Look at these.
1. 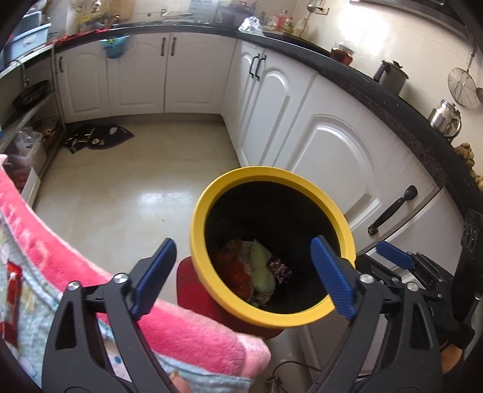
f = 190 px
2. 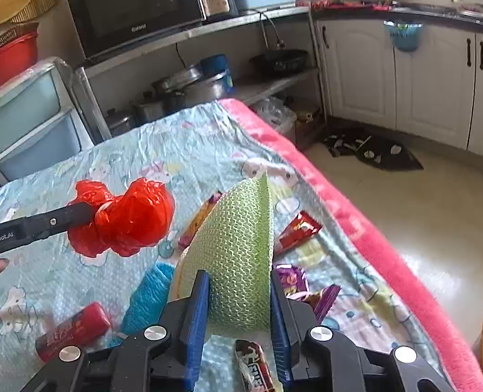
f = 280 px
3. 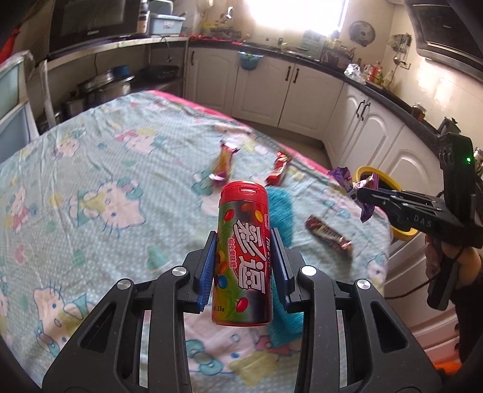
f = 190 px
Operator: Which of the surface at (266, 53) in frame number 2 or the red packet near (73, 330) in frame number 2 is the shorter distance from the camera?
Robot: The red packet near (73, 330) in frame number 2.
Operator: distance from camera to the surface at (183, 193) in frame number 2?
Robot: 406 mm.
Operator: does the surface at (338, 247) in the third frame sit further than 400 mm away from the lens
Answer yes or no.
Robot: No.
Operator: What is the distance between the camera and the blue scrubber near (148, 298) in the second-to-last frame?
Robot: 197 mm.
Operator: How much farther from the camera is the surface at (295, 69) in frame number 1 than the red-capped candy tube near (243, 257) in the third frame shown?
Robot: 361 mm.
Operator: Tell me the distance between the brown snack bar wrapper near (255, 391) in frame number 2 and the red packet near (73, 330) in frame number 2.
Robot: 183 mm.
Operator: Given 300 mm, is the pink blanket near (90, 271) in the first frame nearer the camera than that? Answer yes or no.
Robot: Yes.
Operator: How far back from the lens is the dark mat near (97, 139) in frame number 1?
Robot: 955 mm.
